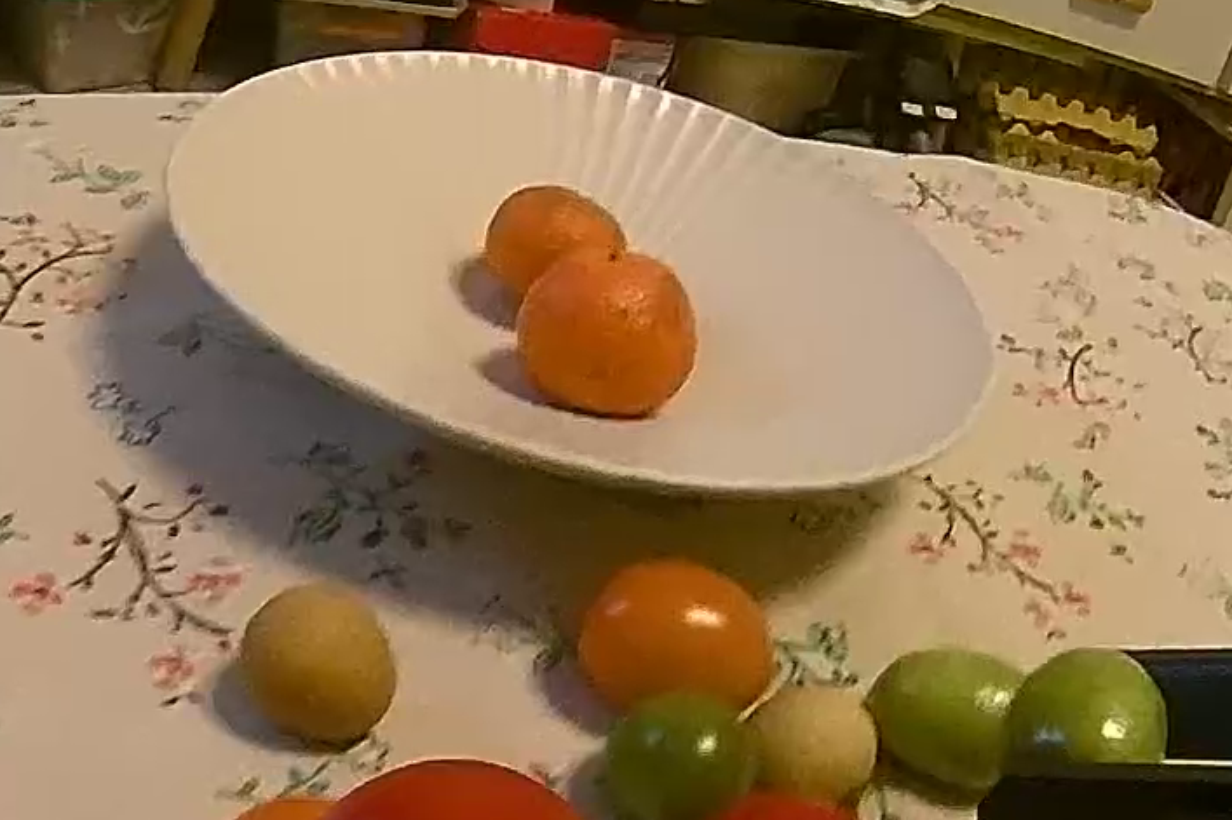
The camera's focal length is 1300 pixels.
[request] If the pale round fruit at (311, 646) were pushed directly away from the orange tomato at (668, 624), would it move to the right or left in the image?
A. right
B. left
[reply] B
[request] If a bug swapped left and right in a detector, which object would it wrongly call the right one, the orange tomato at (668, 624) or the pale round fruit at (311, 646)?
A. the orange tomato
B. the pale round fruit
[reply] B
